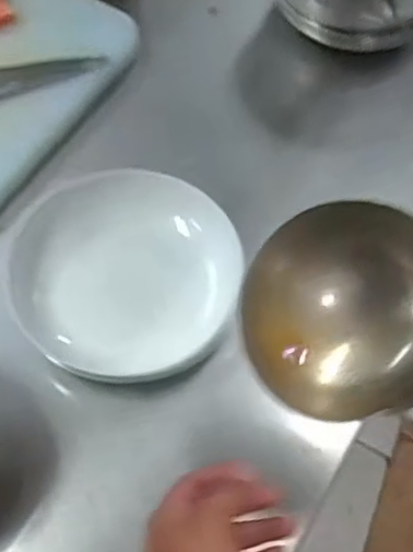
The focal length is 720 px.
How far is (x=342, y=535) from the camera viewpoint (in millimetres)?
1394

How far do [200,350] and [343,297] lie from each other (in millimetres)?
225

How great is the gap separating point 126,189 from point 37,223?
3.73 inches

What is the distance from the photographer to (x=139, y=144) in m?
0.837

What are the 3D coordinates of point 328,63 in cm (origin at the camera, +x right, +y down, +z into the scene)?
(15.1, -25.7, 92.3)

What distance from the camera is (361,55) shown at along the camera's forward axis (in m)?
0.921

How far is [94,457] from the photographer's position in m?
0.652

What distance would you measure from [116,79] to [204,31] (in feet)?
0.430

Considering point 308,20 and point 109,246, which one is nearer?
point 109,246

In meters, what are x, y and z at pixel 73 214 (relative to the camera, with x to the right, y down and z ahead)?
(-0.132, -0.059, 0.744)

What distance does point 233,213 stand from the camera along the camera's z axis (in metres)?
0.807

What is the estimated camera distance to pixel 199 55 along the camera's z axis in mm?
893

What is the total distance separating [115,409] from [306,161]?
1.199ft

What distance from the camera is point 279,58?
914 millimetres

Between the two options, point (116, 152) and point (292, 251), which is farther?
point (116, 152)

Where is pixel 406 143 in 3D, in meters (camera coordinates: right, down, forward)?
(0.229, -0.149, 0.841)

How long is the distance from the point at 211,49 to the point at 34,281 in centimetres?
37.1

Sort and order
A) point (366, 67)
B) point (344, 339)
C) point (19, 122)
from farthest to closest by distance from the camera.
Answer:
1. point (366, 67)
2. point (19, 122)
3. point (344, 339)

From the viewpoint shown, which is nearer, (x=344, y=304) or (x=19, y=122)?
(x=344, y=304)

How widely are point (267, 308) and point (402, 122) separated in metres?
0.456

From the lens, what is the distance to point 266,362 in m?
0.485

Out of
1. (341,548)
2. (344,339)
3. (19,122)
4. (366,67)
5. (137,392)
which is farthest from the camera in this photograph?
(341,548)

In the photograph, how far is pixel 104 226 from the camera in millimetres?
738
